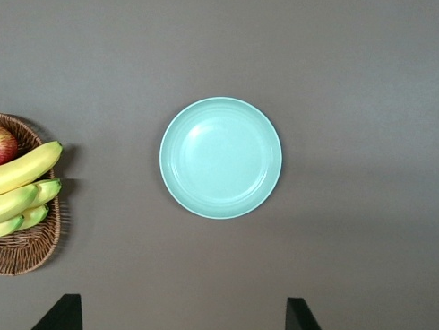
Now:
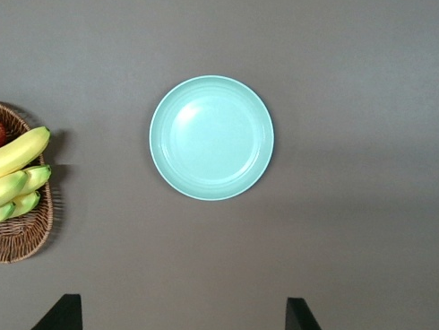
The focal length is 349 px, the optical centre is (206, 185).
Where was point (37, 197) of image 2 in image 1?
[45, 211]
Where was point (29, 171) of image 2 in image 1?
[39, 185]
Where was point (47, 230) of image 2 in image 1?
[53, 243]
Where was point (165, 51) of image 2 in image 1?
[178, 72]
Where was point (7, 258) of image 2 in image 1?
[12, 271]
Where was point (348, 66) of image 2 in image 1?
[356, 93]
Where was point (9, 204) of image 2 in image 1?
[18, 217]
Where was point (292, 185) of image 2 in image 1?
[298, 206]
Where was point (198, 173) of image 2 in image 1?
[206, 191]
